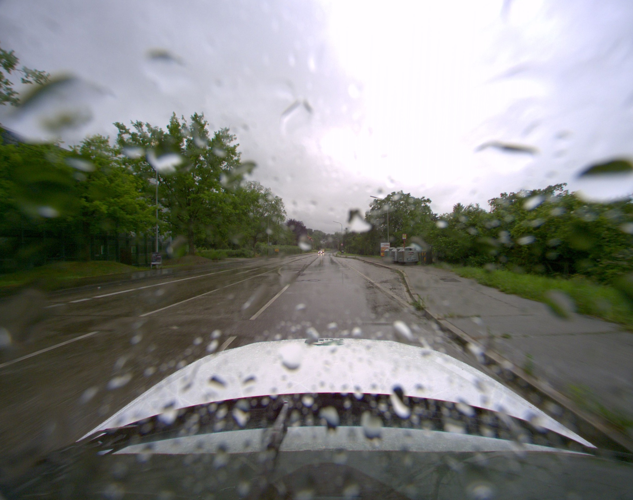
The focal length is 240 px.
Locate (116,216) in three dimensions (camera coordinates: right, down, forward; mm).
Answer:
(-12058, -1844, 13963)

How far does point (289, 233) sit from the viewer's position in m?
70.2

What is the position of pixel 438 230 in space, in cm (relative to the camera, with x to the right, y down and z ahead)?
(950, -141, 1911)

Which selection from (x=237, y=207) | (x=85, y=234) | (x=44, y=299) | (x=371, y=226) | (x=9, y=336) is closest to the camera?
(x=9, y=336)

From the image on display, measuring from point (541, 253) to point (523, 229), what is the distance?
6.12ft

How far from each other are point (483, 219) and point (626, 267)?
9348mm

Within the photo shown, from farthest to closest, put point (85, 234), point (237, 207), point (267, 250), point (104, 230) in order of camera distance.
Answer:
1. point (267, 250)
2. point (237, 207)
3. point (85, 234)
4. point (104, 230)

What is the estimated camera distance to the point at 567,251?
37.8 ft

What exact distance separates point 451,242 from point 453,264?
1602 mm

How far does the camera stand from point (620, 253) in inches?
375

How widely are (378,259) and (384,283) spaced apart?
71.3ft

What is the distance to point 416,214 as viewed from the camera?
33.3 m

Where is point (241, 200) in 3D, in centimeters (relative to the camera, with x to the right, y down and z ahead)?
(-857, -510, 2554)

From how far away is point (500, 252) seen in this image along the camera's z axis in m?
17.0

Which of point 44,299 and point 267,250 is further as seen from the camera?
point 267,250

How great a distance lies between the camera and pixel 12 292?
813 centimetres

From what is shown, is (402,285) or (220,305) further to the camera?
(402,285)

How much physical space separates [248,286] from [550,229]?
15.7 metres

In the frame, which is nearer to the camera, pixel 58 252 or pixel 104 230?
pixel 104 230

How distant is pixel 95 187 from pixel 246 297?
41.2ft

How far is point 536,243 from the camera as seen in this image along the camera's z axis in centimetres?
1302

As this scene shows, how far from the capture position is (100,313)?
575cm

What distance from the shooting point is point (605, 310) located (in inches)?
182
